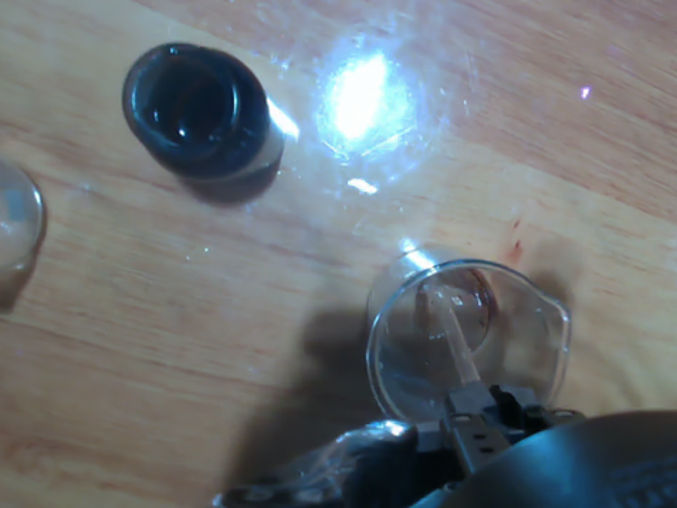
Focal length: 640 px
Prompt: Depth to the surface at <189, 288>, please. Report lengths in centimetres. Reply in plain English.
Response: The surface at <189, 288> has a depth from the camera of 35.4 centimetres.

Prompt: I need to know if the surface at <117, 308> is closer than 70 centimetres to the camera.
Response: yes

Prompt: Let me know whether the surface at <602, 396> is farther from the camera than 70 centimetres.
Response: no

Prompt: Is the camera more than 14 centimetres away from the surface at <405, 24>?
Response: yes

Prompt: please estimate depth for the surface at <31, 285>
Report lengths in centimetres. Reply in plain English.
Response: Along the camera's viewing axis, the surface at <31, 285> is 35.4 centimetres out.

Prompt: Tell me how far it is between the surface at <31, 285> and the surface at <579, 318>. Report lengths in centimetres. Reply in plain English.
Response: The straight-line distance between the surface at <31, 285> and the surface at <579, 318> is 29.9 centimetres.

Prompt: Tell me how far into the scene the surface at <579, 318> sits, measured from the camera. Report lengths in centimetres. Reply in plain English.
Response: In camera coordinates, the surface at <579, 318> has a depth of 35.4 centimetres.

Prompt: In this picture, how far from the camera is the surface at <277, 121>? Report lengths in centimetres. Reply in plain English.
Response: The camera is separated from the surface at <277, 121> by 34.5 centimetres.

